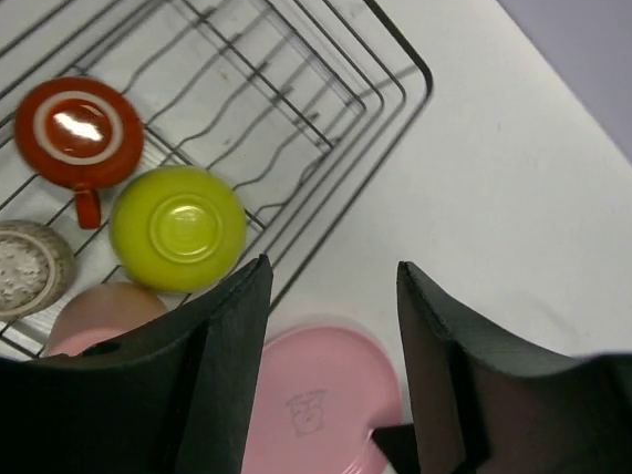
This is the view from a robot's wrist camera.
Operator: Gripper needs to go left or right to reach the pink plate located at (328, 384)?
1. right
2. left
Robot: 2
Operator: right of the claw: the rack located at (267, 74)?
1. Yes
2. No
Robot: 2
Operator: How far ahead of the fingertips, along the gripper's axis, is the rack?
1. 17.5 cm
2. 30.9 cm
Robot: 2
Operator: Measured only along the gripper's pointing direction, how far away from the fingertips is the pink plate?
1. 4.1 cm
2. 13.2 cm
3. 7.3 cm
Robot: 3
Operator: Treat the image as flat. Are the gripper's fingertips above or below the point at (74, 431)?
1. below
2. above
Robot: 2
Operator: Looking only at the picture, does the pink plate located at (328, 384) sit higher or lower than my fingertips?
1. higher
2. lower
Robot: 2
